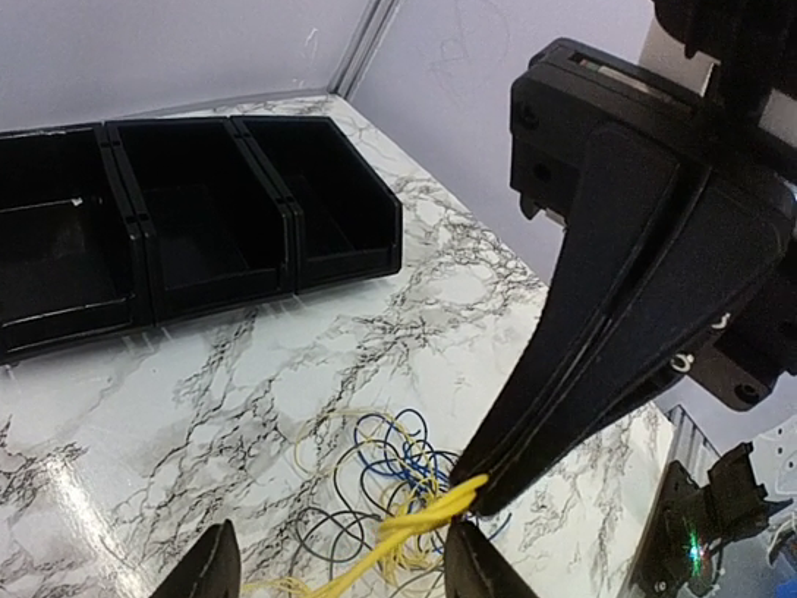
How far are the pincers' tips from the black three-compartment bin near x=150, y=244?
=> 27 centimetres
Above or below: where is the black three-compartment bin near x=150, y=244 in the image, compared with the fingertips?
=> above
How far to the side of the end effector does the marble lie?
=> 19 centimetres left
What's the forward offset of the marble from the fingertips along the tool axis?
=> 11 centimetres
